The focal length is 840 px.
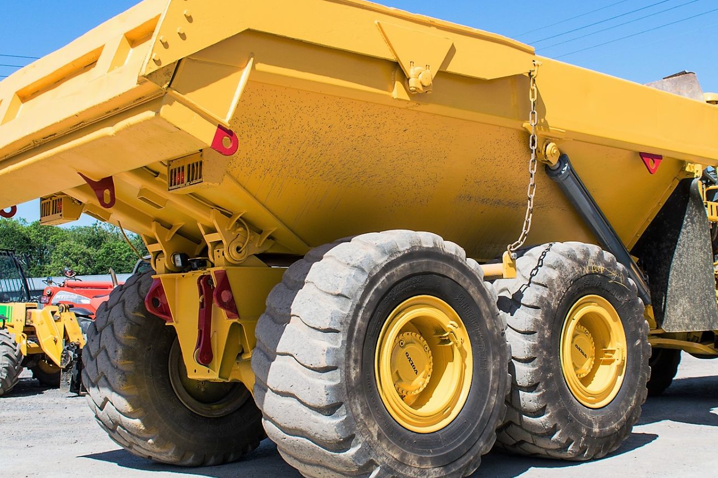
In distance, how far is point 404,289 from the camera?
14.9ft

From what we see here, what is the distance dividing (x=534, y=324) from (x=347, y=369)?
1.47 metres

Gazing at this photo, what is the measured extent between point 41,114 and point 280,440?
7.12ft

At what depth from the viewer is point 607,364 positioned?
18.7 feet

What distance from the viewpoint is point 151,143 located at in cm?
403

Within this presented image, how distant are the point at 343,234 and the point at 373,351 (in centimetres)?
132

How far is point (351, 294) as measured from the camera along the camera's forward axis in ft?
13.9

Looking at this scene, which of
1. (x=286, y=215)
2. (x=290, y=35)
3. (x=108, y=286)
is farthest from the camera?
(x=108, y=286)

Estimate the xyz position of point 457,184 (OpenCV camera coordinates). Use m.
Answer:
(0.66, -0.37, 5.60)

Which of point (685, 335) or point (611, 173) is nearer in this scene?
point (611, 173)

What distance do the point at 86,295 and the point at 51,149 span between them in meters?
12.9

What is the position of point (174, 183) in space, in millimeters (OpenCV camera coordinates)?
(-968, -294, 4462)

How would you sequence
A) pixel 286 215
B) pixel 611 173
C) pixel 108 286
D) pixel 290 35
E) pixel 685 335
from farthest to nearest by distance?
1. pixel 108 286
2. pixel 685 335
3. pixel 611 173
4. pixel 286 215
5. pixel 290 35

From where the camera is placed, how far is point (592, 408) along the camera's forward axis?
544cm

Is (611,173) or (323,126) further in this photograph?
(611,173)

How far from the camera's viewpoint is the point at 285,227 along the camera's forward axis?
517 centimetres

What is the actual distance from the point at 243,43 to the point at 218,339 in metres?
1.87

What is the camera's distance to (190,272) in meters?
5.27

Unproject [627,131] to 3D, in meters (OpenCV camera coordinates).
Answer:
(2.01, -0.81, 6.18)

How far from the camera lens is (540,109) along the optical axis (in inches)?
217

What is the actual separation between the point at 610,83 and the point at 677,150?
108cm

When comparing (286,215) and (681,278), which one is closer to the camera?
(286,215)

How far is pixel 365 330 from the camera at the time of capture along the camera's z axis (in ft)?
14.1
